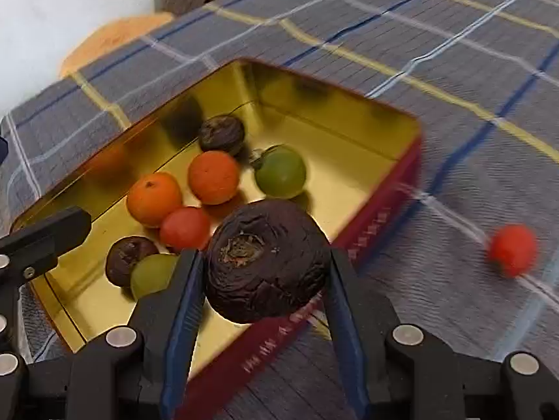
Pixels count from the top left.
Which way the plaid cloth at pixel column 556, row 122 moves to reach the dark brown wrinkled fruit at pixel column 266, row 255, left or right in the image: left.
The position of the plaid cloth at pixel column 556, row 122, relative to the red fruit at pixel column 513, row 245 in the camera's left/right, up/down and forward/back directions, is 114 millimetres right, 79 millimetres up and 89 millimetres forward.
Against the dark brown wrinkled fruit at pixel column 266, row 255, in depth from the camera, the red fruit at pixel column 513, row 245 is farther.
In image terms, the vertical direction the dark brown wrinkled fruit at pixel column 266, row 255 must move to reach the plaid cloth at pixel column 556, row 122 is up.
